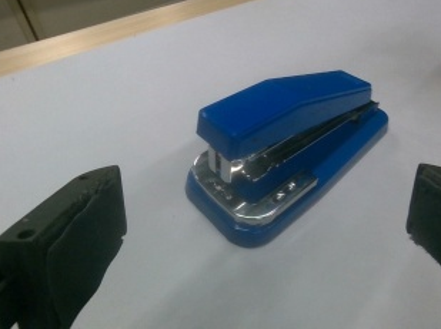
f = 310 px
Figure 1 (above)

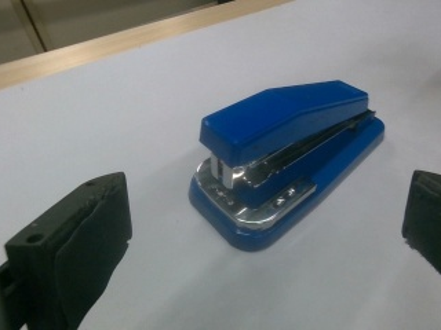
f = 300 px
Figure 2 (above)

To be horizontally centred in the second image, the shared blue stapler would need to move left.
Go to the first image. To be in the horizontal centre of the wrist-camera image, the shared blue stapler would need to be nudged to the left.
